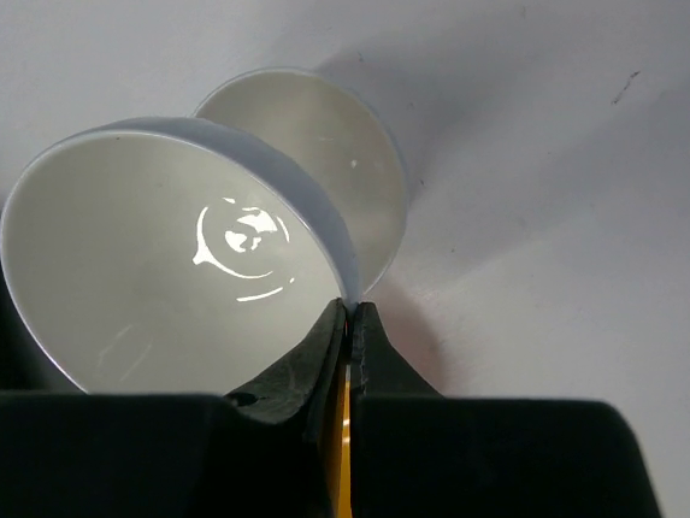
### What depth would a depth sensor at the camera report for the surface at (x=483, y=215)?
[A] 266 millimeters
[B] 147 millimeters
[A]

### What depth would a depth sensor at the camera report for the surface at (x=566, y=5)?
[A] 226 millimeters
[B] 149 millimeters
[A]

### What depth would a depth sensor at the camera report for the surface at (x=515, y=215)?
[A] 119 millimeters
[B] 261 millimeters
[B]

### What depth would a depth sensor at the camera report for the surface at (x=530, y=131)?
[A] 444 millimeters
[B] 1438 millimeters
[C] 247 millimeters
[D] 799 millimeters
[C]

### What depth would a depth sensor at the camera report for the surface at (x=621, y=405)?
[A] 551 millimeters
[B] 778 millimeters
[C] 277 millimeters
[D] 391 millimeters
[C]

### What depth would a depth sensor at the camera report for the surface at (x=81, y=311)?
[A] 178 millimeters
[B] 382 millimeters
[A]

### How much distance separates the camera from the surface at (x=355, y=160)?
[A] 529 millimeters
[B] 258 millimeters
[B]

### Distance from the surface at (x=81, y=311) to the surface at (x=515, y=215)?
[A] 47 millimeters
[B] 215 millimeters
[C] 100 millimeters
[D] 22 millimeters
[B]

